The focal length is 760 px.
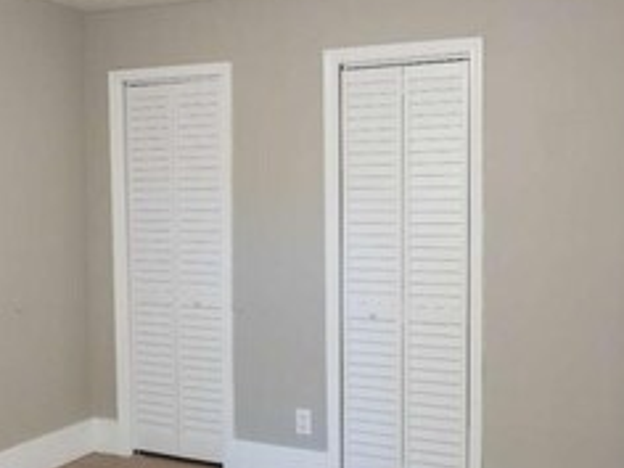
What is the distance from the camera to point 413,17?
339 centimetres

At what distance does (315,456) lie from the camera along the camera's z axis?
146 inches

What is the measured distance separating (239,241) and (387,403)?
3.55 ft

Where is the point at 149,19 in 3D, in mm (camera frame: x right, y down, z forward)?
(-850, -1125, 3971)

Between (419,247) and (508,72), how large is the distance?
866 mm

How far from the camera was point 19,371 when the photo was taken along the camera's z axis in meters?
3.77

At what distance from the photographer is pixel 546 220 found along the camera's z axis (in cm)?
320

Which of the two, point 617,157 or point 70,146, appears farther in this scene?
point 70,146

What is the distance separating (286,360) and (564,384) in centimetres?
132

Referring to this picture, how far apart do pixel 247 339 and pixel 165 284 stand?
566 mm

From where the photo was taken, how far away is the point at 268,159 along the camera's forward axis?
12.3 ft

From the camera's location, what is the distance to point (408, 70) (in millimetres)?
3452

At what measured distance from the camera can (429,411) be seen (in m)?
3.50

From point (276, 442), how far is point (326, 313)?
722 millimetres

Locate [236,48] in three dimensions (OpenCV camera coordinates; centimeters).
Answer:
(-37, -93, 378)

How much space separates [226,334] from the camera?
12.8 feet

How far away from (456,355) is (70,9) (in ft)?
8.77

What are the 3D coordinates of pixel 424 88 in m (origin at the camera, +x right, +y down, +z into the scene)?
(0.51, -0.66, 3.42)

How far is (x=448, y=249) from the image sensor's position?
3.42m

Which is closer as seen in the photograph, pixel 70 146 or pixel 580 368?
pixel 580 368

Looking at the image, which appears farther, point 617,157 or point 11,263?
point 11,263
